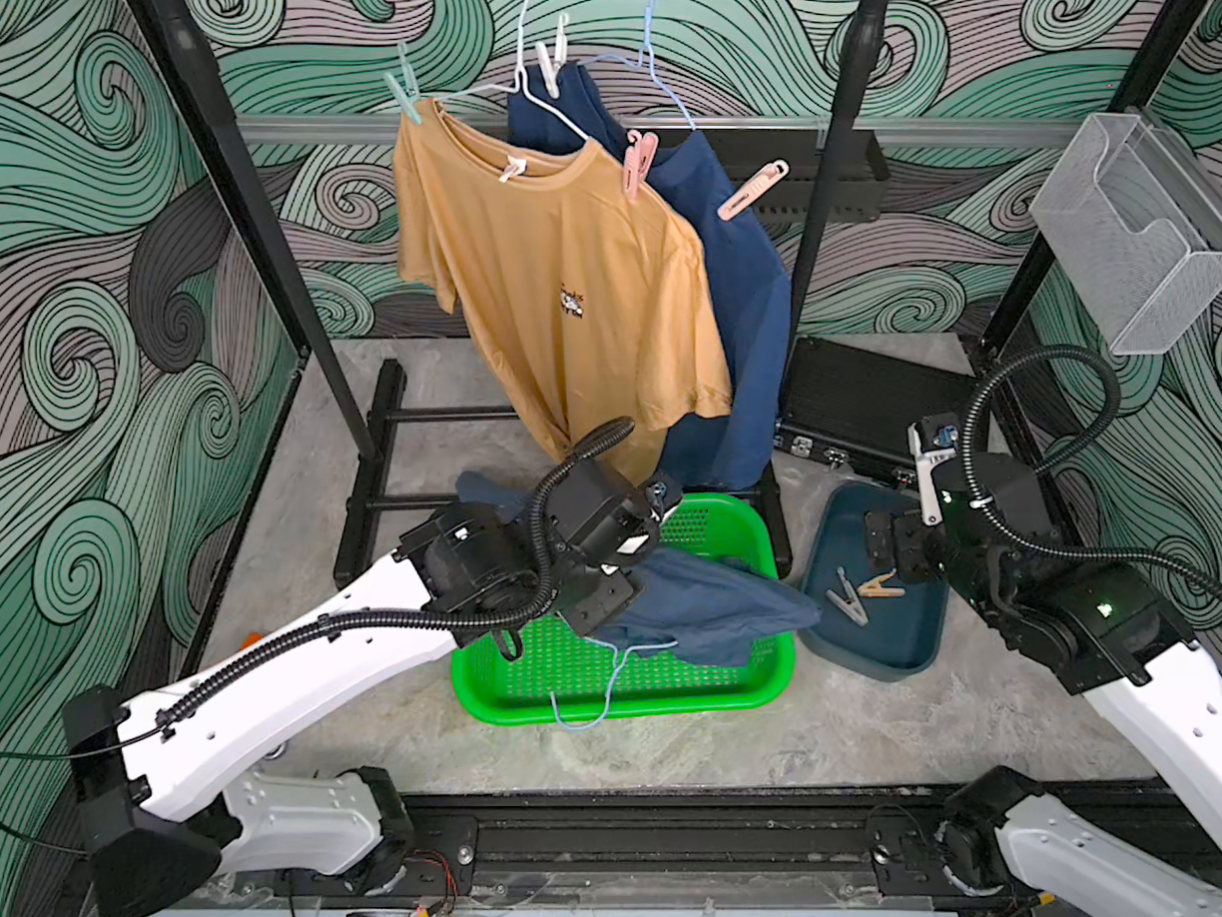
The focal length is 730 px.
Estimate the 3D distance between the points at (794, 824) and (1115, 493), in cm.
62.6
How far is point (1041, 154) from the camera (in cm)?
101.7
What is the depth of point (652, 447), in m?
0.874
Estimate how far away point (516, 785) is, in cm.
79.5
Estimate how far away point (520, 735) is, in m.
0.828
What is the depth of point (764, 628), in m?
0.795
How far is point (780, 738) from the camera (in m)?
0.830
